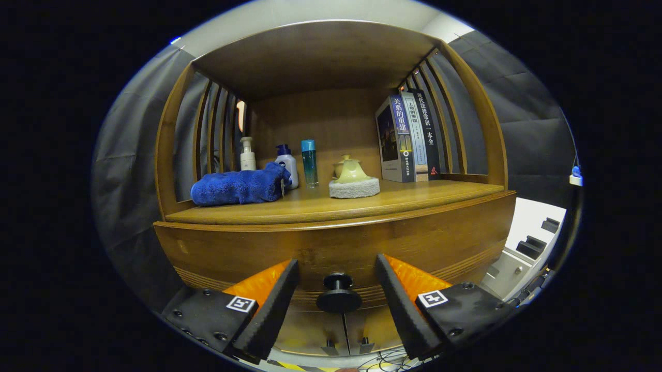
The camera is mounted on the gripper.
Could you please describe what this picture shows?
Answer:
A fisheye view shows an open gripper in front of a wooden cabinet whose shelf holds a blue towel, some bottles, a pale yellow item on a light-coloured base, and a few books.
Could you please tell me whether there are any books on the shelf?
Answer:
Yes, there are.
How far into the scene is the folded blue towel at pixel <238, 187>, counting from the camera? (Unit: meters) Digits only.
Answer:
0.244
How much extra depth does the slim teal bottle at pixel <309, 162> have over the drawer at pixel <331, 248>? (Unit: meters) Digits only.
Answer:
0.310
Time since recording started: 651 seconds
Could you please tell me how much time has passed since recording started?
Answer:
651 seconds
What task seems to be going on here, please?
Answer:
Possibly opening the drawer by its knob
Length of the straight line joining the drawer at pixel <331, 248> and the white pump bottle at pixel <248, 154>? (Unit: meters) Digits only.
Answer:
0.432
